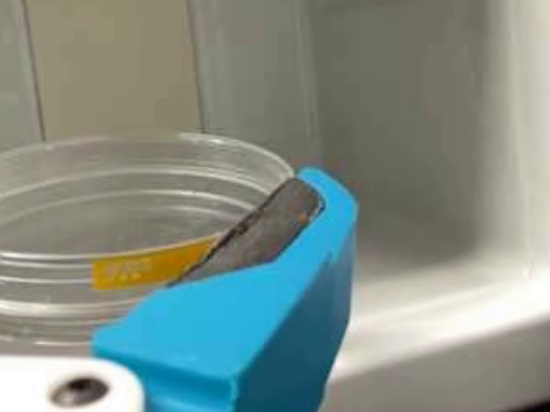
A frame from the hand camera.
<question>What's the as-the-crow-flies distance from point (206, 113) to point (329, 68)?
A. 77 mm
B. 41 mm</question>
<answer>A. 77 mm</answer>
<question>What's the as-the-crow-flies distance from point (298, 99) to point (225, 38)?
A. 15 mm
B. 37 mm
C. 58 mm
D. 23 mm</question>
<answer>C. 58 mm</answer>
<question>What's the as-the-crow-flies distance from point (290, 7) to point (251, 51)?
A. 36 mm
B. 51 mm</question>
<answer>A. 36 mm</answer>
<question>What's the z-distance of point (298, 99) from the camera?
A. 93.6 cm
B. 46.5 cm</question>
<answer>B. 46.5 cm</answer>
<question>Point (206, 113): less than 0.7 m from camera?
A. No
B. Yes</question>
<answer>B. Yes</answer>
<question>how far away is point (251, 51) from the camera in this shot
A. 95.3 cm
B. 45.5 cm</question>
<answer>B. 45.5 cm</answer>
